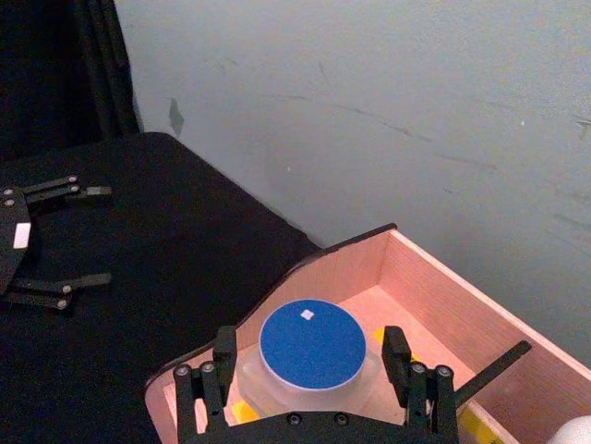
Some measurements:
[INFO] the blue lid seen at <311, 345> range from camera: 17.2 cm
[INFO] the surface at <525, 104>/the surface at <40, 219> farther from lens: The surface at <40, 219>
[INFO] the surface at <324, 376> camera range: 15.9 cm
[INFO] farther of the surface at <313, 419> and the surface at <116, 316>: The surface at <116, 316>
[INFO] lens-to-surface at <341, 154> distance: 37.8 cm
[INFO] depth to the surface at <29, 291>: 23.4 cm
